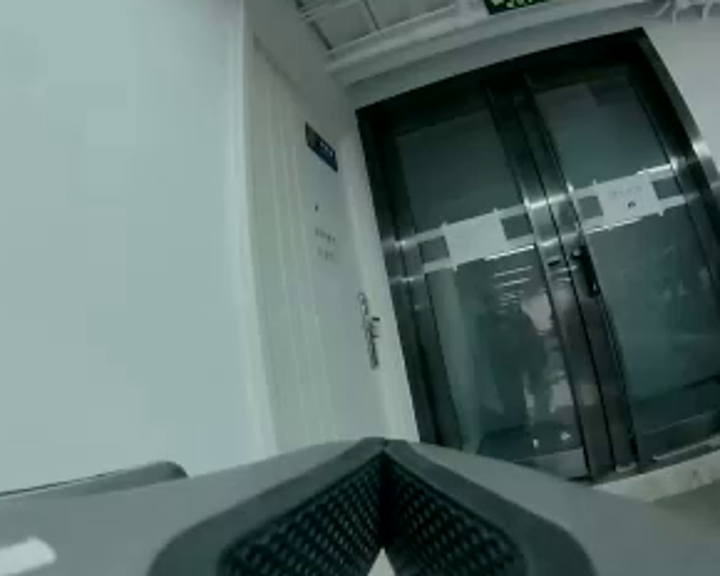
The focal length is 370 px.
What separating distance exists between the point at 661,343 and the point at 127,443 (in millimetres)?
2135

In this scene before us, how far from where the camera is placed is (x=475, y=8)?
4.955 feet

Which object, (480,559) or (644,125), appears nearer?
(480,559)

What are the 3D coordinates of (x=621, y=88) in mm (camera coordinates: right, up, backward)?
(1540, 1172, -1711)

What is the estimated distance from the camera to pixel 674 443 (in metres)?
1.474

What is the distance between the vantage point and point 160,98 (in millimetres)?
698

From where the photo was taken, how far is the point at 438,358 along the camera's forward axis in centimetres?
199.0

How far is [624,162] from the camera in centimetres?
169.1

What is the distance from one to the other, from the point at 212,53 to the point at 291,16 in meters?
0.886

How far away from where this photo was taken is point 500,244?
1.921 metres

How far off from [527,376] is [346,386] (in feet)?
3.393

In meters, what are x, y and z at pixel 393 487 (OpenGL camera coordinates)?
(0.008, -0.055, -0.096)

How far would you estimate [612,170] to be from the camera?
5.626ft

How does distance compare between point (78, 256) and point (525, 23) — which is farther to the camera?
point (525, 23)

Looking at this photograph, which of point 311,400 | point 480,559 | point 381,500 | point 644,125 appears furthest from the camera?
point 644,125

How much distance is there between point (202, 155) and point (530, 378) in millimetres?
1768

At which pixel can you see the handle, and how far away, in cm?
[371, 333], 165.5 cm

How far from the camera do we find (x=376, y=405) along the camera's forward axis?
1.523 meters
